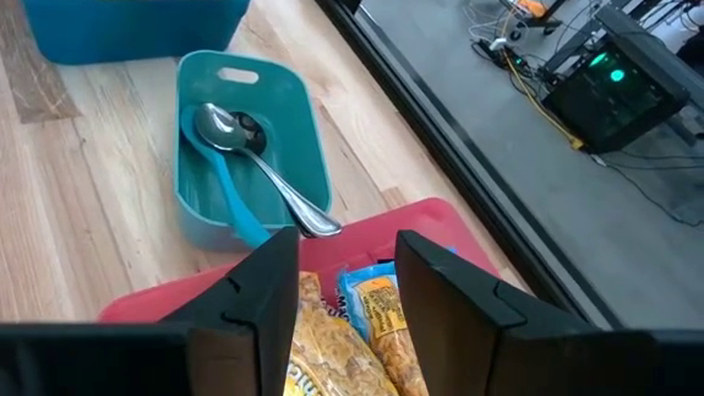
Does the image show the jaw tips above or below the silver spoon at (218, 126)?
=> In the image, the jaw tips are below the silver spoon at (218, 126).
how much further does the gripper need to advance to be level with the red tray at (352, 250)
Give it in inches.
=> Approx. 5.9 in.
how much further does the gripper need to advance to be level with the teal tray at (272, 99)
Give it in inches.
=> Approx. 10.3 in.
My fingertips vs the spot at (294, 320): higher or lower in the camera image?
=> The fingertips are higher in the camera image.
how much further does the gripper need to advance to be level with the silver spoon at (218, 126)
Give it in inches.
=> Approx. 8.9 in.
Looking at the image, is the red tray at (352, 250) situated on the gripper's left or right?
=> Confirmed: right.
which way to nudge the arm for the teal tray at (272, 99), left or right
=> Left, judging by the image.
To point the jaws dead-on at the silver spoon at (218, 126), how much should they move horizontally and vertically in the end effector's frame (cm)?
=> You'd move 8.8 cm left and 2.1 cm down.
